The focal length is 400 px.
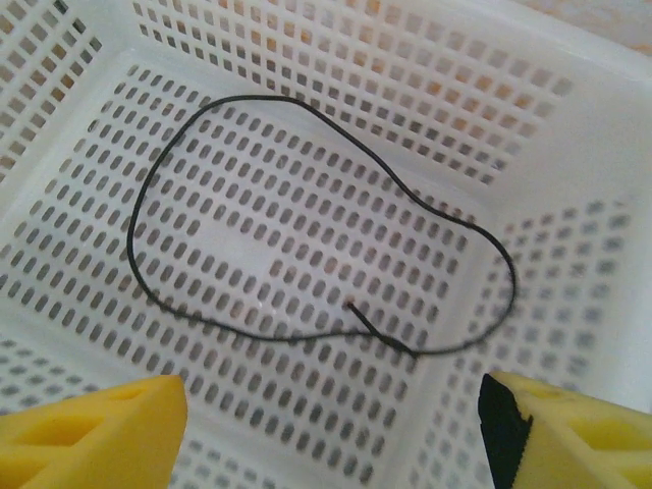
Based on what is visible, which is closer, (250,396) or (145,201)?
(250,396)

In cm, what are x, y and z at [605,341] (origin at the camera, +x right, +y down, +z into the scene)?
(10.1, 3.4, 14.1)

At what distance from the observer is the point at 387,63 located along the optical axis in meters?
0.210

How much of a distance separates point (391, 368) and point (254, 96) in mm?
188

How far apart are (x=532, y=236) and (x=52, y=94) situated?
0.295 m

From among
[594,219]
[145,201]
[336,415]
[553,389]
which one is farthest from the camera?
[145,201]

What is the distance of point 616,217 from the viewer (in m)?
0.162

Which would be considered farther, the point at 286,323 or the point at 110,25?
the point at 110,25

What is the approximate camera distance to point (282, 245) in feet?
0.796

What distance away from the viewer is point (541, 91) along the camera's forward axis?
18.4 centimetres

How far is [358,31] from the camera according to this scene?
0.662 feet

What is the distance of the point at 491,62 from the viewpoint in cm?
18.4

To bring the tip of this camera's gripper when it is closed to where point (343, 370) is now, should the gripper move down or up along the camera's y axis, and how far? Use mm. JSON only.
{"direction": "down", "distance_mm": 36}

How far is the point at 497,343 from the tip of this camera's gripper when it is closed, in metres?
0.129

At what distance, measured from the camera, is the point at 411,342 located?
0.228 m

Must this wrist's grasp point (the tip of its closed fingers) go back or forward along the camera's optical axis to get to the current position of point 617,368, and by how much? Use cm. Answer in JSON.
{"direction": "forward", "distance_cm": 4.0}

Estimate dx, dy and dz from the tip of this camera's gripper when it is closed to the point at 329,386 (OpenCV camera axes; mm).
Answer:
(4, 44, 130)

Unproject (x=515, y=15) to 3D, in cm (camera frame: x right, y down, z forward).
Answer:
(8.3, -9.8, 16.9)

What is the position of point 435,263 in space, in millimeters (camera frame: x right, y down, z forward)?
(68, 11, 240)

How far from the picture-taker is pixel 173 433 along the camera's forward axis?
9.3cm

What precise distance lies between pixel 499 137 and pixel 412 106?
50 millimetres

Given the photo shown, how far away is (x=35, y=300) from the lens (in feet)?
0.766

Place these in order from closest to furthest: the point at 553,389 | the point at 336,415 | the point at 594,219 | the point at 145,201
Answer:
the point at 553,389 → the point at 594,219 → the point at 336,415 → the point at 145,201

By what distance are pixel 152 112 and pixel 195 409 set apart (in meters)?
0.188

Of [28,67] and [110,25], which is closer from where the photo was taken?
[28,67]

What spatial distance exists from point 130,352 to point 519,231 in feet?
0.748

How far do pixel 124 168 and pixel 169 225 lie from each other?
50mm
